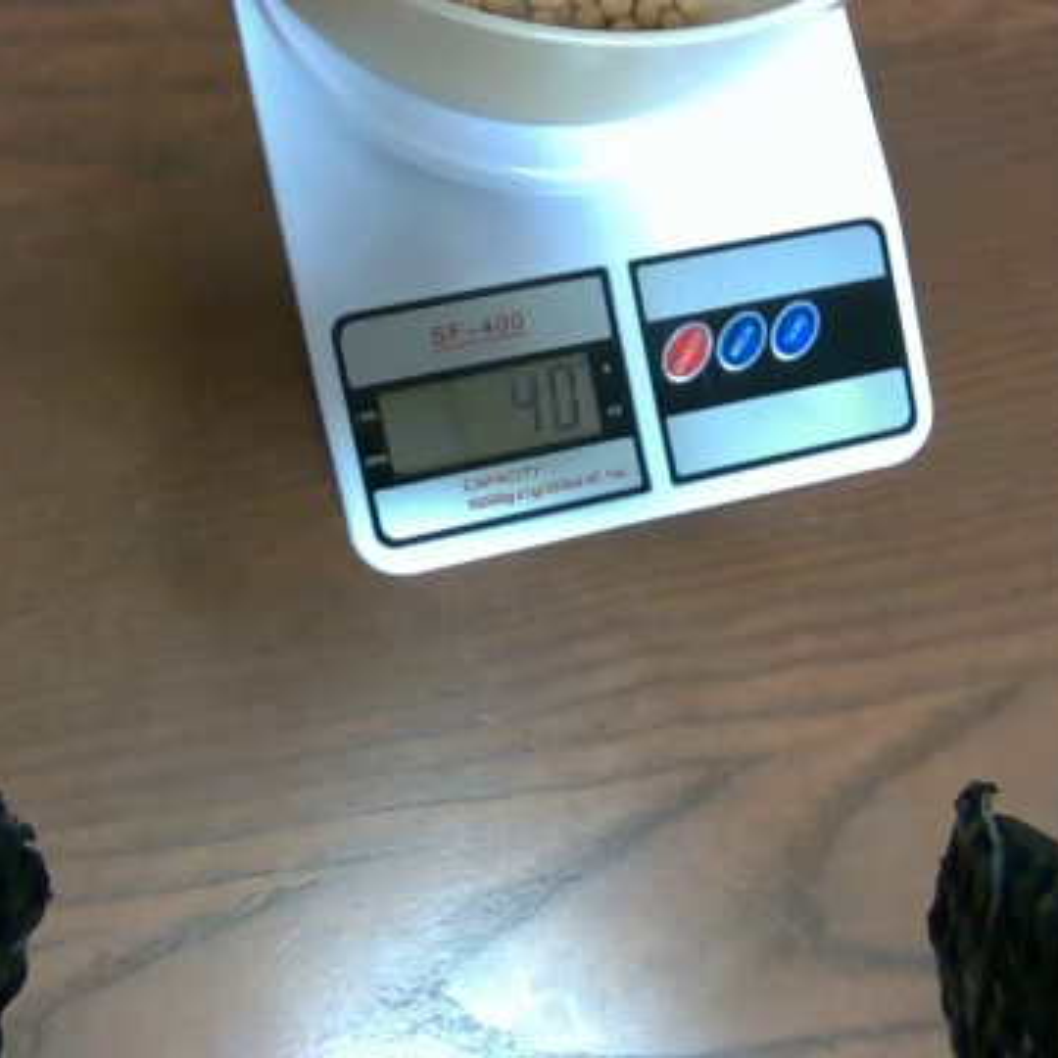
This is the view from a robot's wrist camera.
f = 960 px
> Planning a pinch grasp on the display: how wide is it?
Around 0.7 inches
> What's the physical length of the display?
Around 2.0 inches
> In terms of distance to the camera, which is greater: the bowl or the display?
The display
